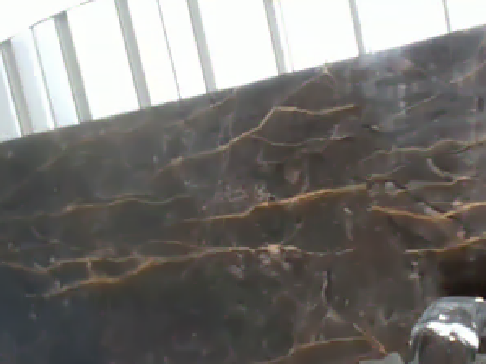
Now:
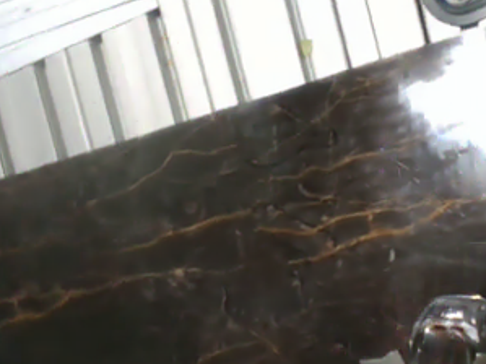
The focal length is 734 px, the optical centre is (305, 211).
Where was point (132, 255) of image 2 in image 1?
[220, 225]
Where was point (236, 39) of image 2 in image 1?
out of view
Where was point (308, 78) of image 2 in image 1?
[449, 26]
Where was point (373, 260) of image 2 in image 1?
out of view
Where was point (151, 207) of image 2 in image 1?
[246, 171]
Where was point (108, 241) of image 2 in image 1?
[193, 205]
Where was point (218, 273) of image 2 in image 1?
[321, 255]
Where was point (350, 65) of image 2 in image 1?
out of view
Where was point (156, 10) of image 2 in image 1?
out of view
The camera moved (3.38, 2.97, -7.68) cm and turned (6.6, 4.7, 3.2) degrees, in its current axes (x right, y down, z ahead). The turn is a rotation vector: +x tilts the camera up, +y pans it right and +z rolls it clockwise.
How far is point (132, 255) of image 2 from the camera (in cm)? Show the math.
Match in image 1: (220, 225)
Lens distortion: small
Without the rotation = (220, 225) rotated by (-6.6, -4.7, -3.2) degrees = (160, 317)
Shift in y = 317 - 255 = 62 px
Pixels from centre = 317 - 211 = 106 px
Depth = (focal length × move down - pixels from centre × move ahead) / shift = (734 × 2.97 - 106 × (-7.68)) / 62 = (2179.98 - (-814.08)) / 62 = 2994.06 / 62 = 48.3 cm
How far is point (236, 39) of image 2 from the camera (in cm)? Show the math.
Match in image 1: out of view, so can't triangulate
Depth ≈ 44.9 cm
